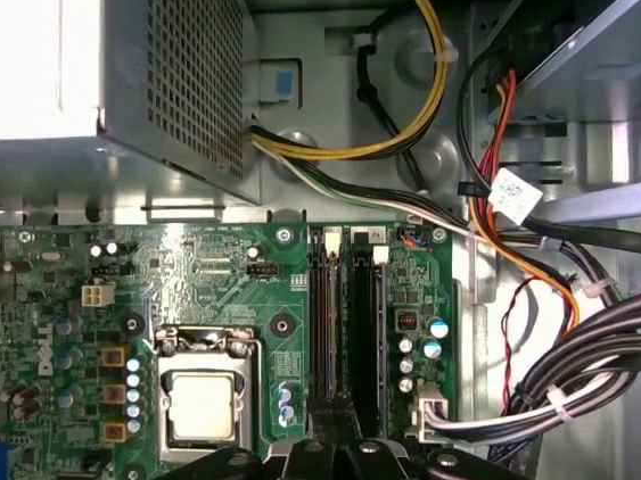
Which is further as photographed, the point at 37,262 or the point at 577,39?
the point at 37,262

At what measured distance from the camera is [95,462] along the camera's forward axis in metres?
0.214

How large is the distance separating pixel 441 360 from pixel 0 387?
0.219 meters

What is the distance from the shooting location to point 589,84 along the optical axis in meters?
0.165

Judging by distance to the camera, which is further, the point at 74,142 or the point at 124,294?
the point at 124,294

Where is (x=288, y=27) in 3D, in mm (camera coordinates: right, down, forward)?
(-16, -108, 228)

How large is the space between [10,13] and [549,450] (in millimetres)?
263

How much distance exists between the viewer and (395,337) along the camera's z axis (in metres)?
0.207

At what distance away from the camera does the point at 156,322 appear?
0.716ft

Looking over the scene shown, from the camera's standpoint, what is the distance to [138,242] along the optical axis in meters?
0.220

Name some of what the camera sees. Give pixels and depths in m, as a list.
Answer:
- processor socket [204, 399]: 0.211 m

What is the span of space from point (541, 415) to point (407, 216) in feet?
0.328

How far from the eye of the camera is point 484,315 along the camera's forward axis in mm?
221

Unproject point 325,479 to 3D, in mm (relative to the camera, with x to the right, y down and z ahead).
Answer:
(1, 48, 90)

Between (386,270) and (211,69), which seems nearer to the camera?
(211,69)

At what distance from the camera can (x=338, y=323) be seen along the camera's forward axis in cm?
21.2

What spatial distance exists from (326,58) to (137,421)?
0.202 meters

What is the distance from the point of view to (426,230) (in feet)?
0.693
